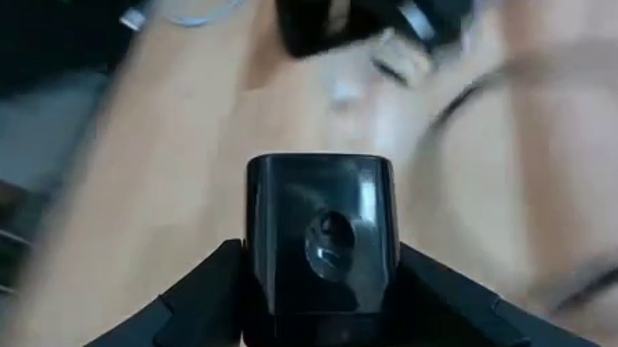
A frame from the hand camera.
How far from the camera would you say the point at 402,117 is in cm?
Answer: 34.4 centimeters
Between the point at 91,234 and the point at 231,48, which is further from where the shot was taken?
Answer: the point at 231,48
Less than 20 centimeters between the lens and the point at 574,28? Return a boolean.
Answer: false
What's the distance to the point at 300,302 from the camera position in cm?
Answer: 8.5 centimeters
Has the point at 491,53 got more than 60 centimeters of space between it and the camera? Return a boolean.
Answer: false
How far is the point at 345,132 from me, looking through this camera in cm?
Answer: 35.2 centimeters
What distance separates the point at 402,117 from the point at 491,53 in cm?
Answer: 8.6 centimeters
